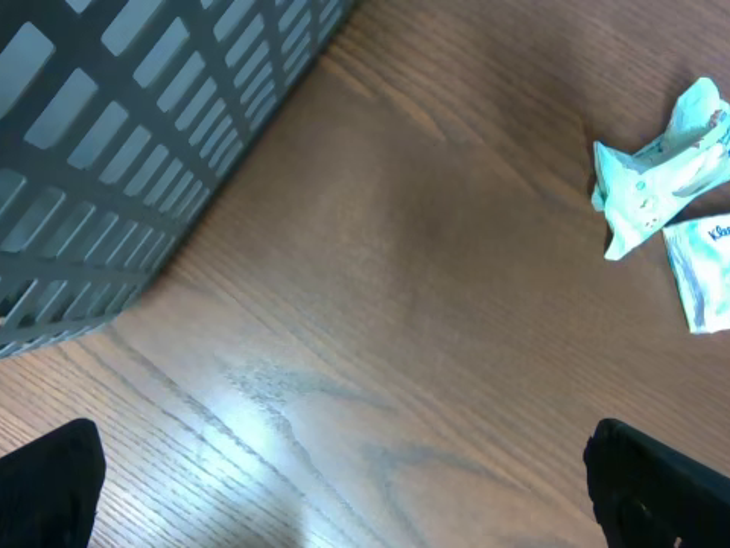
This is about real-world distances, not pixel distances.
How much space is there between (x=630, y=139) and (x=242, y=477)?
36.1cm

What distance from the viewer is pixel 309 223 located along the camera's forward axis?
34.8 centimetres

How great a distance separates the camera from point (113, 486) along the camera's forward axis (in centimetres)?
32.9

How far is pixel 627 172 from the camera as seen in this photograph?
31.4cm

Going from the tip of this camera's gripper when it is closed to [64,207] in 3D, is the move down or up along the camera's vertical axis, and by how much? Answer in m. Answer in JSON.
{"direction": "up", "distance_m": 0.057}

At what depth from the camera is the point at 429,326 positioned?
345 millimetres

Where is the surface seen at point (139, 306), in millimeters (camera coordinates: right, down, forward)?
(-159, 23, 338)

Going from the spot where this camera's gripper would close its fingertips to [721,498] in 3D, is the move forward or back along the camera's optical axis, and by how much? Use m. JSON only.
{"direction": "back", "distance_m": 0.028}

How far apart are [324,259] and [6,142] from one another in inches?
9.14

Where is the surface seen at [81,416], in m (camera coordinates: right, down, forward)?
(-0.198, 0.099, 0.332)

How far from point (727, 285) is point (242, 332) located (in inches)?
12.49

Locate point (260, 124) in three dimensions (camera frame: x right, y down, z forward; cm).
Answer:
(-6.7, -9.6, 31.3)

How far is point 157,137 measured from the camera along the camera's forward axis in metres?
0.196

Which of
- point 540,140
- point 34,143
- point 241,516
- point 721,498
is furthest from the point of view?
point 540,140

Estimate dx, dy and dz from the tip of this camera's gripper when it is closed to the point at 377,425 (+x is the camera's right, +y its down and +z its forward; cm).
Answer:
(1.4, 7.0, 24.3)

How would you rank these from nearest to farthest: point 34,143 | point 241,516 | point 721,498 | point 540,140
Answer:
point 721,498 < point 34,143 < point 241,516 < point 540,140

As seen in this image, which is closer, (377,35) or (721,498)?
(721,498)

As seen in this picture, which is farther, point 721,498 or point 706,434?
point 706,434

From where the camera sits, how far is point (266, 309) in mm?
342

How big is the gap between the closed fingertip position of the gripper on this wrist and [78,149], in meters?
0.128

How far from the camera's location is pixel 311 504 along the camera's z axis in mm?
332

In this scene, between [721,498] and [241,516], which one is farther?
[241,516]

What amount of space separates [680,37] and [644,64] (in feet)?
0.113

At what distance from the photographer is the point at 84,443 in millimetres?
86

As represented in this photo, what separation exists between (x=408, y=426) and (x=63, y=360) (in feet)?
0.805

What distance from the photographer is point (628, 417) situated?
344mm

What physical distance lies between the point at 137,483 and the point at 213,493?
0.053m
